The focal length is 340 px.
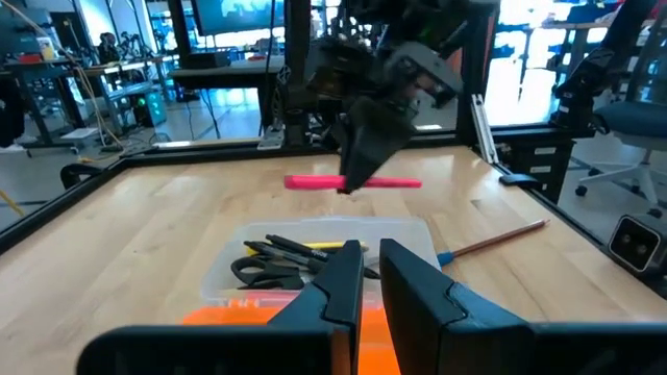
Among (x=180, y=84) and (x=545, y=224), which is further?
(x=180, y=84)

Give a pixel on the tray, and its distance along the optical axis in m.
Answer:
(412, 234), 0.417 m

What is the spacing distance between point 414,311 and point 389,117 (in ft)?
0.763

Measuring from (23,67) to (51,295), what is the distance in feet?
14.622

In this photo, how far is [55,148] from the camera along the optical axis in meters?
4.007

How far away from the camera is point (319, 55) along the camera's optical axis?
301mm

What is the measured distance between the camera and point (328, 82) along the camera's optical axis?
1.024 feet

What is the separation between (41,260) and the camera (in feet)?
1.384

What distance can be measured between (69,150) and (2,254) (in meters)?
4.459

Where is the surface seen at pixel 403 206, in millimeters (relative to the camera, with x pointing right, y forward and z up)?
(99, 496, -23)

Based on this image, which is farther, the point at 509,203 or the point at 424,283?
the point at 509,203

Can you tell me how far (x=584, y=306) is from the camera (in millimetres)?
307

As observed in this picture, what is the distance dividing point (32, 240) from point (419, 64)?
0.559m

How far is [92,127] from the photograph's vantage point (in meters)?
3.875

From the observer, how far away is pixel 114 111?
387.9 centimetres

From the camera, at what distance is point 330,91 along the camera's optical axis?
1.054 ft

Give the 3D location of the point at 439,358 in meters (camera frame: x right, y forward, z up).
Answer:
(0.019, 0.061, -0.031)

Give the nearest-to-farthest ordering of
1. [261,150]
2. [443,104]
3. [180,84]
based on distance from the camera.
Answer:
[443,104] → [261,150] → [180,84]
